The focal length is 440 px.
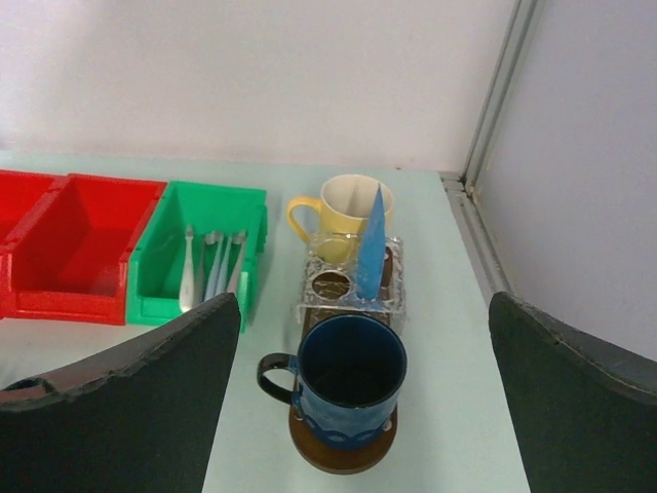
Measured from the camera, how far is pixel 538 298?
574mm

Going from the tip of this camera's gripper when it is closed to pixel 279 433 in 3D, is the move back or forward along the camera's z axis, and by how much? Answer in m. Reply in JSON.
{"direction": "forward", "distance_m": 0.268}

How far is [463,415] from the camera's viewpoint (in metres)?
0.438

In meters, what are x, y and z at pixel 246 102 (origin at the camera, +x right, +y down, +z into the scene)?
(-0.125, -0.224, 0.699)

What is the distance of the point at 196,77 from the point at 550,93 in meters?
0.502

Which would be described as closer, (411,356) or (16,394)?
(16,394)

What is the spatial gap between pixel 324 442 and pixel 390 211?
0.771ft

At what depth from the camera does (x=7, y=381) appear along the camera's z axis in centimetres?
44.4

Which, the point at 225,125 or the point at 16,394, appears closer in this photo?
the point at 16,394

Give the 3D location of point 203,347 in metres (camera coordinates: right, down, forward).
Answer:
(-0.032, 0.027, 0.119)

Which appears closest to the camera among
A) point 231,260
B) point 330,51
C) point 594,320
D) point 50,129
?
point 594,320

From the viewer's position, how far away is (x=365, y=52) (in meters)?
0.649

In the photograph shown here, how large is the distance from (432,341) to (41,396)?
1.554 ft

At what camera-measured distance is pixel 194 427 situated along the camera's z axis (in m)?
0.113

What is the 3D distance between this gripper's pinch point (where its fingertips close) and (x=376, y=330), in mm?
234

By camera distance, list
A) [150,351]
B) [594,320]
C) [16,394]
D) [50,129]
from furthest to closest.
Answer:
[50,129], [594,320], [150,351], [16,394]

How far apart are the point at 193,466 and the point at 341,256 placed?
0.351m

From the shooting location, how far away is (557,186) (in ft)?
1.756

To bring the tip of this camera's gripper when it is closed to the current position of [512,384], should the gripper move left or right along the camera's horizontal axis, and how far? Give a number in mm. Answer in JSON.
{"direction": "right", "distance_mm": 40}

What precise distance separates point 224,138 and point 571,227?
53.9 cm

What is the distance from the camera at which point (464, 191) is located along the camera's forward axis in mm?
775

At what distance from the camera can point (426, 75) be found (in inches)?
26.52

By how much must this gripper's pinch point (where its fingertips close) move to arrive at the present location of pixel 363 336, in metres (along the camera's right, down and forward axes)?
(0.020, 0.060, 0.233)

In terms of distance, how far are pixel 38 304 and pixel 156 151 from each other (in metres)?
0.362

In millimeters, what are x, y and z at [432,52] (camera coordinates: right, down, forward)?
(157, -290, 650)

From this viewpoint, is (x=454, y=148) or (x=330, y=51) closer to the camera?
(x=330, y=51)

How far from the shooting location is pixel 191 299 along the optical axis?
458mm
